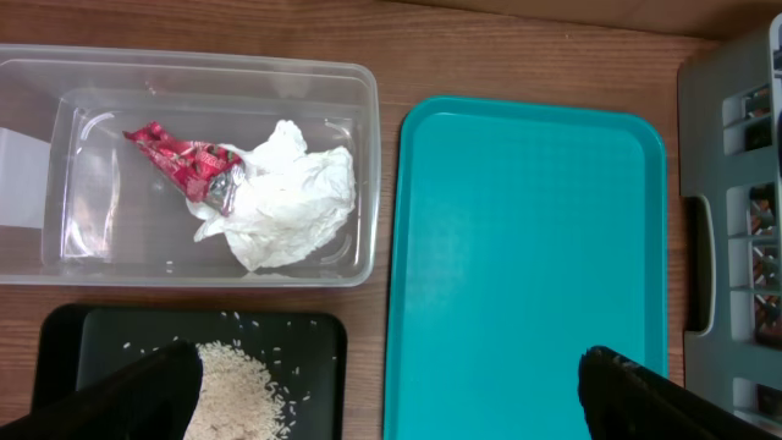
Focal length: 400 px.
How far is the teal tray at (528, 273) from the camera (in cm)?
44.1
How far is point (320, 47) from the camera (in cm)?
43.8
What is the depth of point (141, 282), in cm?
36.4
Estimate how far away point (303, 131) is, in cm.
42.0
